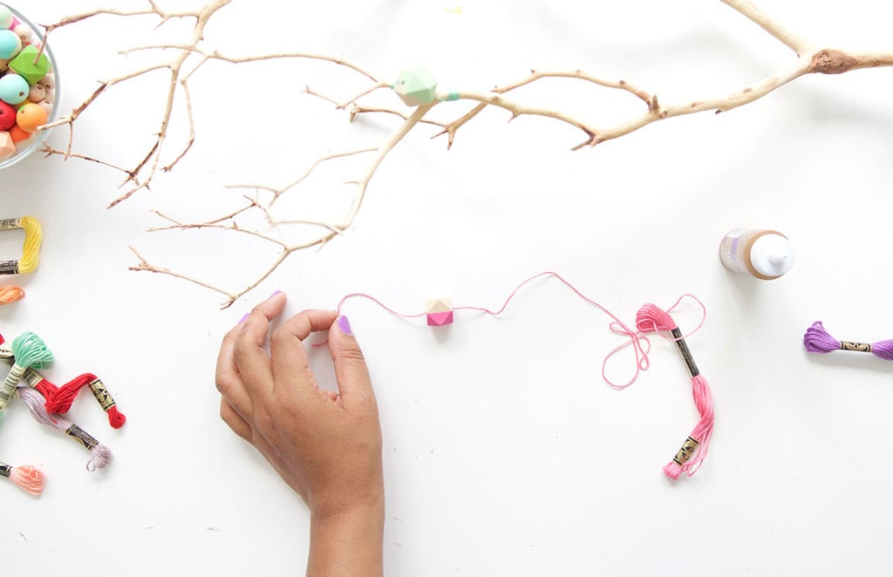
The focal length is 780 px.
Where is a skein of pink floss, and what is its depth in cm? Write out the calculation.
Position in the image: (698, 392)
Opposite edges: (663, 310), (700, 465)
Size in pixels = sqrt((700 - 663)**2 + (465 - 310)**2) = 159 px
Real size ~ 11.0 cm
Depth = focal length * real size / size in pixels = 780 * 11.0 / 159 = 54.0 cm
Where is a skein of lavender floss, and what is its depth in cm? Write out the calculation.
Position in the image: (66, 428)
Opposite edges: (16, 389), (108, 463)
Size in pixels = sqrt((108 - 16)**2 + (463 - 389)**2) = 118 px
Real size ~ 8.2 cm
Depth = focal length * real size / size in pixels = 780 * 8.2 / 118 = 54.2 cm
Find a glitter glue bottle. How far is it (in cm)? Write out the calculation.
Position in the image: (757, 253)
Opposite edges: (719, 247), (794, 257)
Size in pixels = sqrt((794 - 719)**2 + (257 - 247)**2) = 76 px
Real size ~ 4.8 cm
Depth = focal length * real size / size in pixels = 780 * 4.8 / 76 = 49.3 cm
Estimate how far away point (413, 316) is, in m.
0.539
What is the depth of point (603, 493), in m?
0.540
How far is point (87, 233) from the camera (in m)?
0.542
